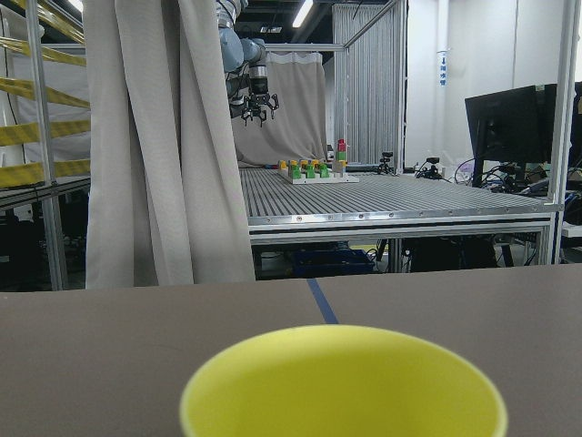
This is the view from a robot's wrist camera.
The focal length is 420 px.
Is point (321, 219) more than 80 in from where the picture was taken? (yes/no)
no
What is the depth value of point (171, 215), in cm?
about 90.6 cm
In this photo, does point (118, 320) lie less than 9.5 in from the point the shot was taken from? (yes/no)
no
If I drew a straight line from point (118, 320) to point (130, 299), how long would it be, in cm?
about 4.9 cm
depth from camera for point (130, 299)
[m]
about 0.423 m
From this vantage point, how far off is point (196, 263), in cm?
about 96.0 cm
